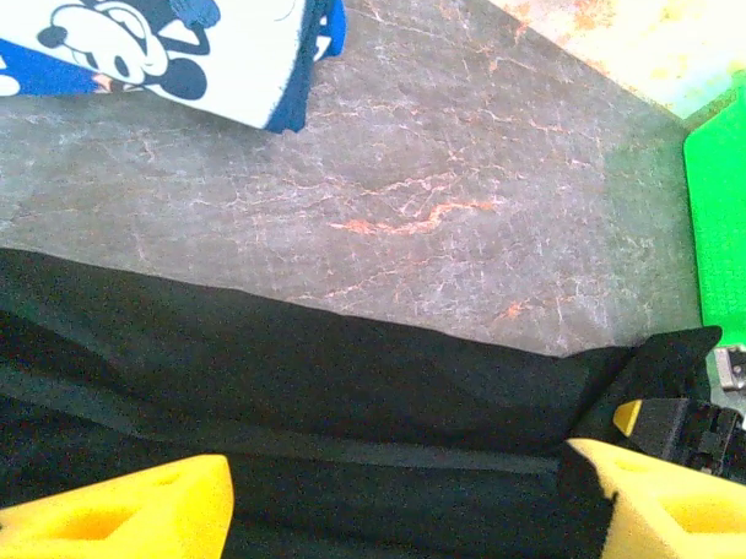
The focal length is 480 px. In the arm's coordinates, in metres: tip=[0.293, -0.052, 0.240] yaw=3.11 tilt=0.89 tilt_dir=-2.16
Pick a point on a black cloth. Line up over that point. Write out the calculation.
Black cloth: at (394, 451)
Spot straight below the gripper: (186, 436)
Gap right in the image: about 0.141 m
Gap up in the image: about -0.015 m
Image right, in the arm's axes = (cos(yaw), sin(yaw)) = (cos(3.11), sin(3.11)) = (-1.000, 0.032)
Image up, in the arm's axes = (-sin(yaw), cos(yaw)) = (-0.032, -1.000)
Move = gap right * image right + gap up * image up = 0.141 * (-1.000, 0.032) + (-0.015) * (-0.032, -1.000) = (-0.141, 0.020) m
Target = tip + move = (0.293, -0.052) + (-0.141, 0.020) = (0.152, -0.032) m
Length of the move = sqrt((-0.141)^2 + 0.020^2) = 0.142 m
Already lined up (within 0.02 m)? 0.142 >= 0.02, so no
